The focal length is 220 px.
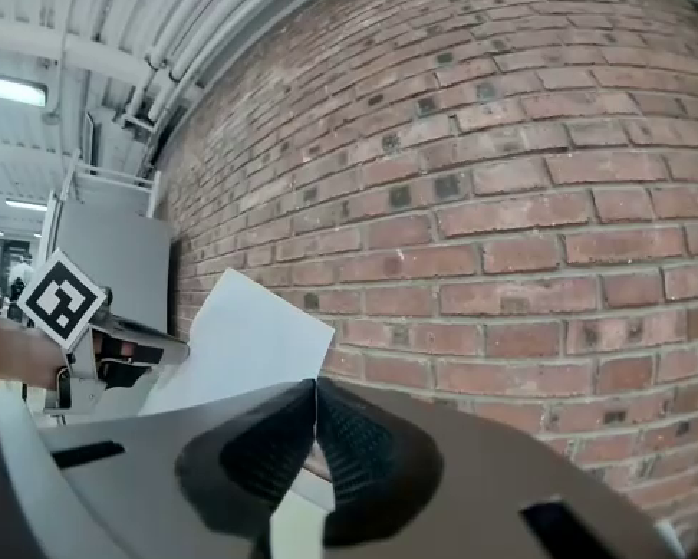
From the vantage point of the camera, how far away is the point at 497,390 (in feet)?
0.89

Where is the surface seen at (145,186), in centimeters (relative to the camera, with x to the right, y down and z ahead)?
(-136.9, -63.9, 102.2)

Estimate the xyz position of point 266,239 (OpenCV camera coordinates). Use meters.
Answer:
(-0.209, -0.103, 0.519)

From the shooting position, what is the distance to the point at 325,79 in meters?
0.45

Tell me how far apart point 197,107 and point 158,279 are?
1.24 metres

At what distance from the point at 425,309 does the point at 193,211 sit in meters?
0.99

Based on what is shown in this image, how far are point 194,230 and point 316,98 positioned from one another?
0.70 m

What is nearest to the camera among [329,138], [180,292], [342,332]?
[342,332]

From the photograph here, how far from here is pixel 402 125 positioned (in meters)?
0.35

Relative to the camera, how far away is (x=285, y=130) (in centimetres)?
51.1

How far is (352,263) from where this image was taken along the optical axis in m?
0.40

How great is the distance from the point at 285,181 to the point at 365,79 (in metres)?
0.32

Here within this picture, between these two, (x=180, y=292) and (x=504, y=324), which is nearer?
(x=504, y=324)

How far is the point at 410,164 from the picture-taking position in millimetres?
348

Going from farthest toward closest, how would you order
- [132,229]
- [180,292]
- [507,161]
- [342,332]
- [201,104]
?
1. [201,104]
2. [180,292]
3. [132,229]
4. [342,332]
5. [507,161]

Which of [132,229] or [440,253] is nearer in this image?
[440,253]

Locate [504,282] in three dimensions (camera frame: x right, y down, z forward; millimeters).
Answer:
(220, 5, 278)

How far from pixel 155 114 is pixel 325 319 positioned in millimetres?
1852

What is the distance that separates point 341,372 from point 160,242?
918 millimetres

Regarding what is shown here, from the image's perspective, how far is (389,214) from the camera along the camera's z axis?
0.37 m

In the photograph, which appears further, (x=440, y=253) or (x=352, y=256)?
(x=352, y=256)

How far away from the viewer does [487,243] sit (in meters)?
0.29

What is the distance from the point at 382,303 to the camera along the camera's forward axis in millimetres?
365
